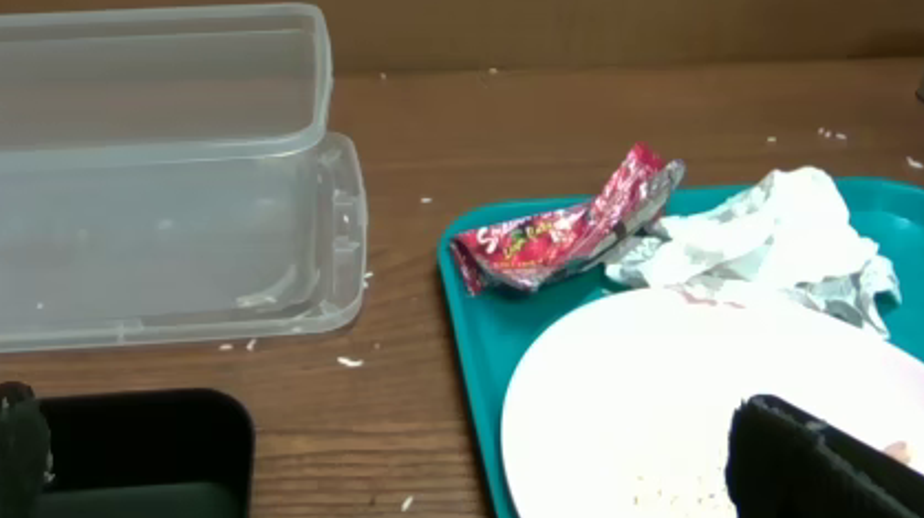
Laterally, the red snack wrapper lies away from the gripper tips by 7.0 cm to the right.
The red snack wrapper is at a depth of 36.3 cm.
